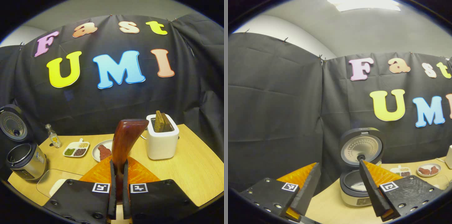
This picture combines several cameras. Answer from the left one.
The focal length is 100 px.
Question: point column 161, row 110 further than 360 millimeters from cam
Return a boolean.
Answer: True

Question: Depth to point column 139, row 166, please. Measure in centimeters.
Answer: 10.0 centimeters or so.

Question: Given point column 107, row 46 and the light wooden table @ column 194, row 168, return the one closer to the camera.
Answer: That's the light wooden table @ column 194, row 168.

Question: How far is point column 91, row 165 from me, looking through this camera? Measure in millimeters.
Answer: That's 418 millimeters.

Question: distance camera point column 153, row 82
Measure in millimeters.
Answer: 718 millimeters or so.

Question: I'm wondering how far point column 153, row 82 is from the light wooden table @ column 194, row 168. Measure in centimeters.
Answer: ~71.6 centimeters

